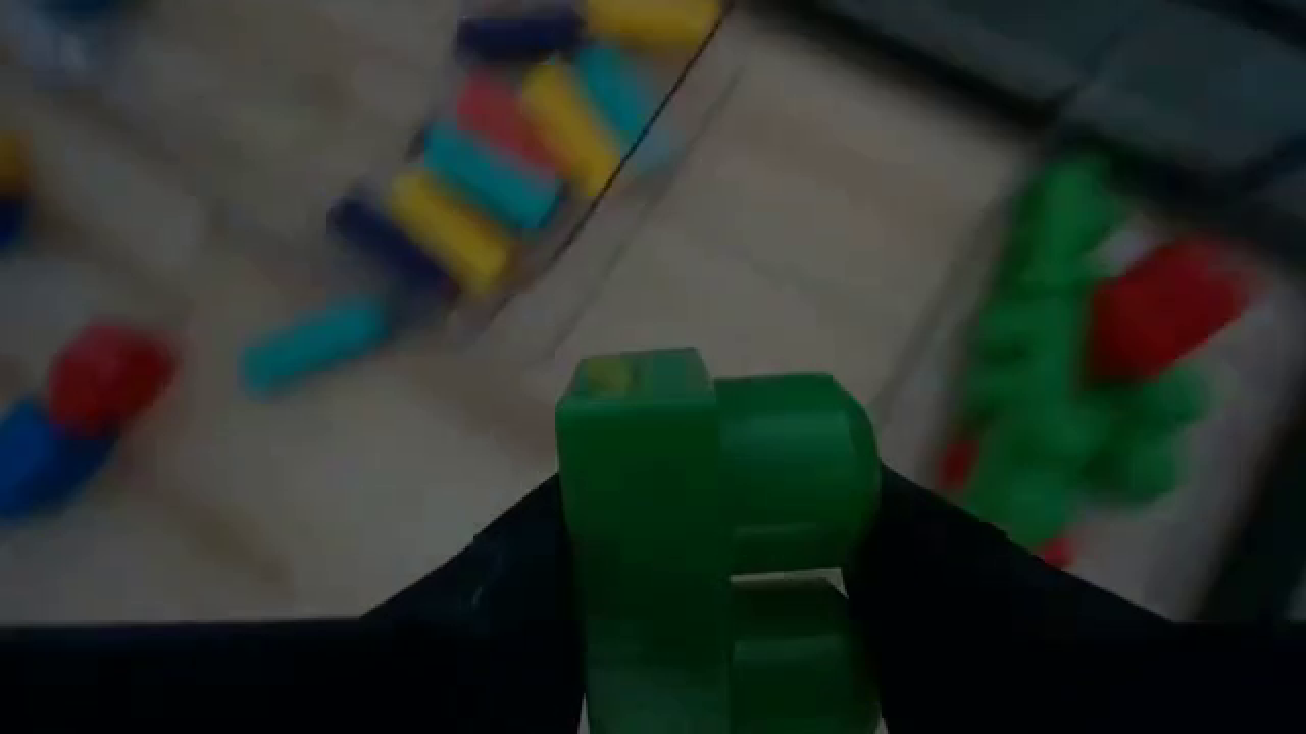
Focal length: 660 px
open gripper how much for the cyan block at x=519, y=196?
2.6 centimeters
